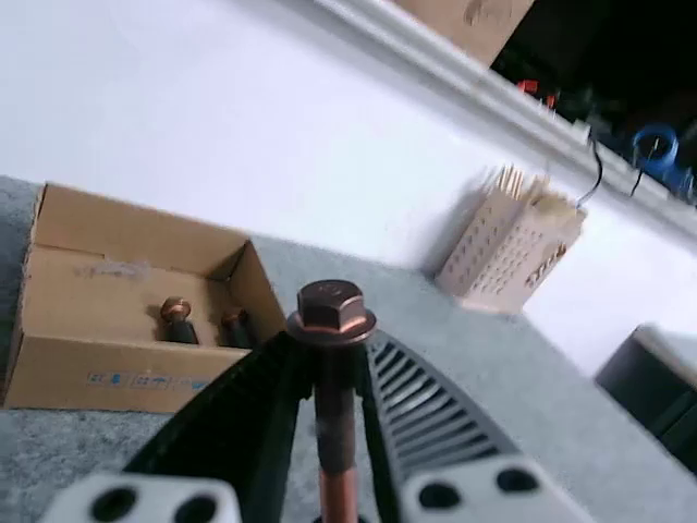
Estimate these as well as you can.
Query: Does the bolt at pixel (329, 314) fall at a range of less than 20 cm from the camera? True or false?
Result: true
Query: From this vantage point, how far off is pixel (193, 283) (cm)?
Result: Approximately 40.1 cm.
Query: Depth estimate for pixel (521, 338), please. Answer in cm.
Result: The depth is 65.0 cm.
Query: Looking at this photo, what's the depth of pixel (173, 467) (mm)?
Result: Looks like 82 mm.
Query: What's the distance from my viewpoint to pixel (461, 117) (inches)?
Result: The camera is 22.6 in from pixel (461, 117).
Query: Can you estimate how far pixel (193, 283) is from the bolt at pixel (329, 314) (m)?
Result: I'd say 0.310 m.
